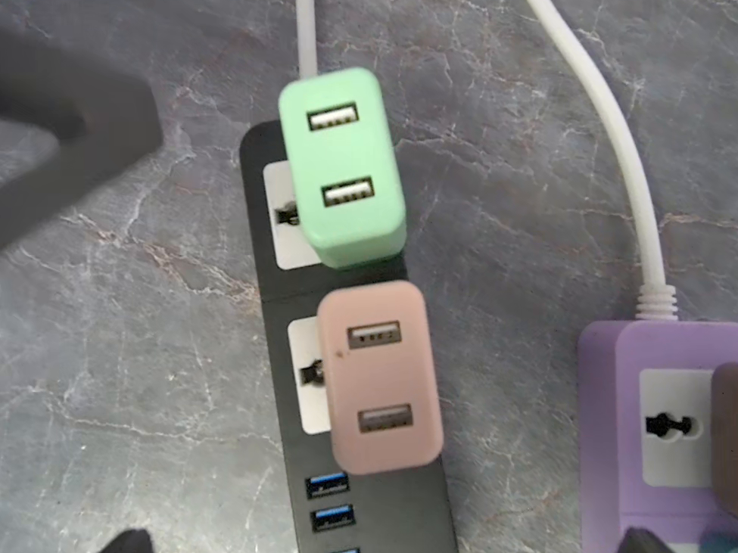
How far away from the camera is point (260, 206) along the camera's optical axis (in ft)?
0.56

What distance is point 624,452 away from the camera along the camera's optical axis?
0.16 m

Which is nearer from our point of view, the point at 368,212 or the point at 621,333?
the point at 368,212

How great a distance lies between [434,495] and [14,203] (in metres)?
0.13

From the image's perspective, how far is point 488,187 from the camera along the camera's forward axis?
0.20 meters

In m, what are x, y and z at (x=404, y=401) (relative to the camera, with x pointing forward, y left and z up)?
(0.121, -0.009, -0.027)

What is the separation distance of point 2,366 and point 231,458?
9.4 centimetres

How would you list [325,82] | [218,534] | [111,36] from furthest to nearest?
[111,36], [218,534], [325,82]

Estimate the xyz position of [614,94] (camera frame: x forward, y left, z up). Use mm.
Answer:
(201, -99, 69)

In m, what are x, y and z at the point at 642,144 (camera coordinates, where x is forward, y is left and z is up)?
(0.199, -0.109, 0.049)

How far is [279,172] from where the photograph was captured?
170mm

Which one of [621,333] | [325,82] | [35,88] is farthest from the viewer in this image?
[621,333]

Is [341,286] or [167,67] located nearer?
[341,286]

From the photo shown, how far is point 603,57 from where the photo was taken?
20.3 centimetres

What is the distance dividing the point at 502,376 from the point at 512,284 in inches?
1.30

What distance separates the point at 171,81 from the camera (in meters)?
0.21

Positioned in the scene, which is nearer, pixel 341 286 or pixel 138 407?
pixel 341 286

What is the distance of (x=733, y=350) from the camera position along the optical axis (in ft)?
0.53

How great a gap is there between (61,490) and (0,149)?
0.418ft

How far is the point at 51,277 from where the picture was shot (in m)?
0.20

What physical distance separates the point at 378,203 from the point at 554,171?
0.11 m

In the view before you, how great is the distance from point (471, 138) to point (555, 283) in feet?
0.20

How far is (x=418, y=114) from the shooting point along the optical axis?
0.20m
